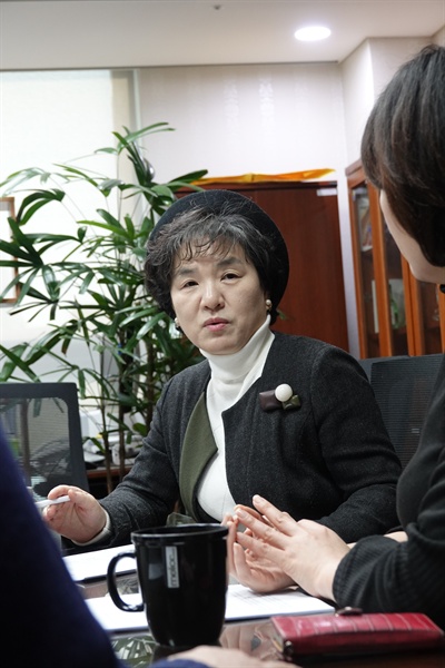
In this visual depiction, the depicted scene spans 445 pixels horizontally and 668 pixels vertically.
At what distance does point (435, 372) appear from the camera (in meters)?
1.73

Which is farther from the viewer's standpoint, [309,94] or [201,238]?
[309,94]

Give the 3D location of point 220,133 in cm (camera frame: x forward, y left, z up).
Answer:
(610, 1, 123)

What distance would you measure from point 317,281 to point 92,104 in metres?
1.69

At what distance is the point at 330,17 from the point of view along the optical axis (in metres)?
5.27

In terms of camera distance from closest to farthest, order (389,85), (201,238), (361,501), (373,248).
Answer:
1. (389,85)
2. (361,501)
3. (201,238)
4. (373,248)

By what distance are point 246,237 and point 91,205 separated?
13.2 feet

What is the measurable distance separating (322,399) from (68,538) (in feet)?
1.60

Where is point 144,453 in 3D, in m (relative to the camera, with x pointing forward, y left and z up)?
(1.97, 0.16, -0.24)

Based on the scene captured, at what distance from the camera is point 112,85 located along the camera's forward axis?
600cm

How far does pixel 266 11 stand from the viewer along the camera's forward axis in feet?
16.9

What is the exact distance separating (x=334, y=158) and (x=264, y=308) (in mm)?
4487

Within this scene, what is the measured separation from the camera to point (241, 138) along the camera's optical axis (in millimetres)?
6129

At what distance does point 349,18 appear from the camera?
5.32 m

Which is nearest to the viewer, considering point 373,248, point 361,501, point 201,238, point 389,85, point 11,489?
point 11,489

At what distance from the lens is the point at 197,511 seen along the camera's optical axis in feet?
5.80

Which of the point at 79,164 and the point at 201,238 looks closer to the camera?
the point at 201,238

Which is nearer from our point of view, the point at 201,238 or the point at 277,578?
the point at 277,578

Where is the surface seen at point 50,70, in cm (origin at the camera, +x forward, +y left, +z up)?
(588, 101, 155)

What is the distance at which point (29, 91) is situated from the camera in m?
5.86

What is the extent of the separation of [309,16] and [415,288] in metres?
1.53

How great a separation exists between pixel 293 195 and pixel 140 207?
93 centimetres

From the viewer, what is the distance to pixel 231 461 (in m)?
1.75
